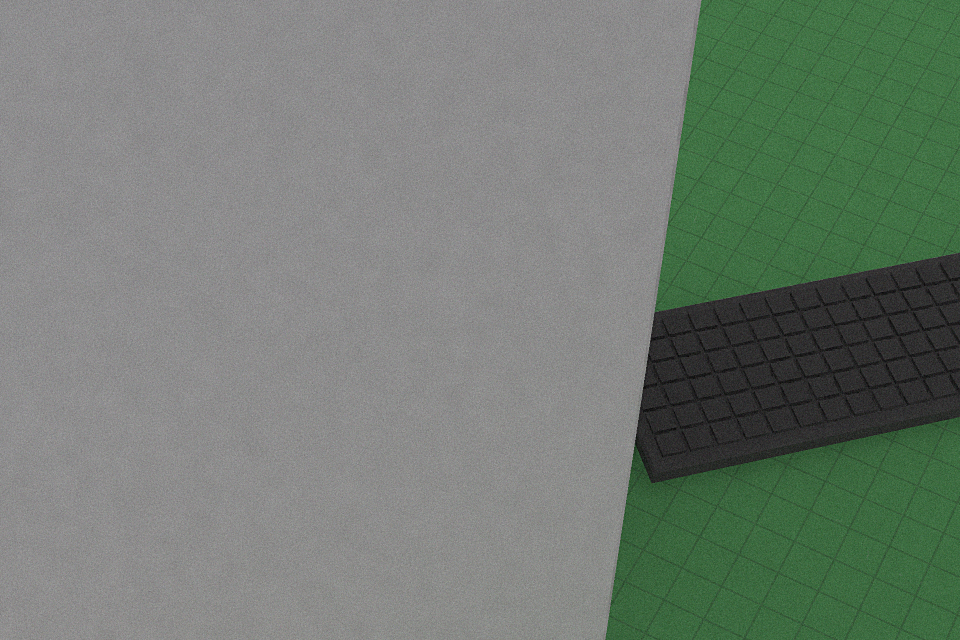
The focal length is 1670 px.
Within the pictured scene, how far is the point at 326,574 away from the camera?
0.646m

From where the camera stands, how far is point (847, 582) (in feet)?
3.364

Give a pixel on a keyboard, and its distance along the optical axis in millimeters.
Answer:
(801, 367), 1115 millimeters

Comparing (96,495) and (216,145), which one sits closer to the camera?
(216,145)

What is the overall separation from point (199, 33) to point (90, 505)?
204 mm

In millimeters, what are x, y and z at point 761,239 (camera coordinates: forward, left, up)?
(1216, -205, 59)

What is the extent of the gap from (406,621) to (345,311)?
0.200 meters

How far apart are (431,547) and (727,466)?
0.462 meters

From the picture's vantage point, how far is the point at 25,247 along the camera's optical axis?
47.7 centimetres

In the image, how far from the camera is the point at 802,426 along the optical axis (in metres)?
1.084

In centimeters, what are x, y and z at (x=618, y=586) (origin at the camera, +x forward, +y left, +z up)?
(102.0, -8.5, -16.3)

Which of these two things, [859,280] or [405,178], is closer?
[405,178]

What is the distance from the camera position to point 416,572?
0.663 m

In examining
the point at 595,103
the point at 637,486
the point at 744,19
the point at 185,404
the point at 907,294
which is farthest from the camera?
the point at 744,19

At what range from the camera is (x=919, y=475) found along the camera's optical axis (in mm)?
1080

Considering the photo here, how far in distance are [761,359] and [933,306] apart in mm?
137

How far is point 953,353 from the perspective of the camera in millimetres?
1126

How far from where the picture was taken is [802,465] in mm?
1083
